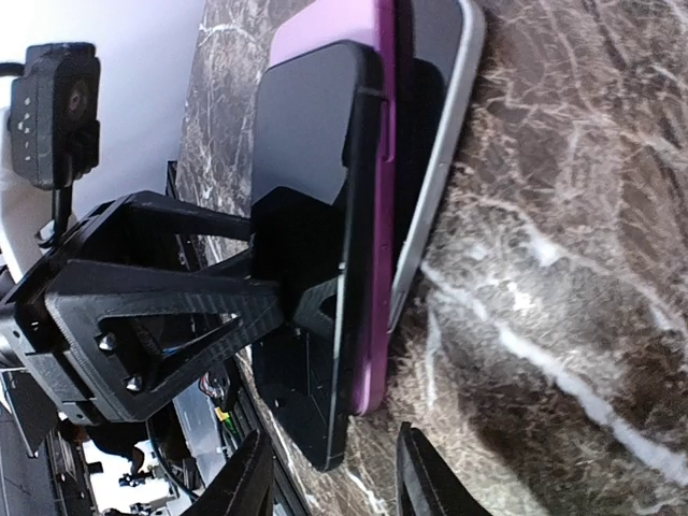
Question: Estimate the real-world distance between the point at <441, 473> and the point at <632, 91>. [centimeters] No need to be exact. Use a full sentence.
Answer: The point at <632, 91> lies at a distance from the point at <441, 473> of about 9 cm.

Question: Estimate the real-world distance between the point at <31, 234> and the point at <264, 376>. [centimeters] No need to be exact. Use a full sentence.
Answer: The point at <264, 376> lies at a distance from the point at <31, 234> of about 12 cm.

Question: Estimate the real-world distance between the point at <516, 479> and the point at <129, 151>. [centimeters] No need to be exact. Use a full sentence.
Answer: The point at <129, 151> lies at a distance from the point at <516, 479> of about 49 cm.

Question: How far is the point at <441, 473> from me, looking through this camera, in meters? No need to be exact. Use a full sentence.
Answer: Looking through the camera, the point at <441, 473> is about 0.07 m away.

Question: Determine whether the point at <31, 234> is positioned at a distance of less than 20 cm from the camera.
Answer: Yes.

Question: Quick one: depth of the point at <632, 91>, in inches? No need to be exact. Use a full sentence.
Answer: The point at <632, 91> sits 2 in from the camera.

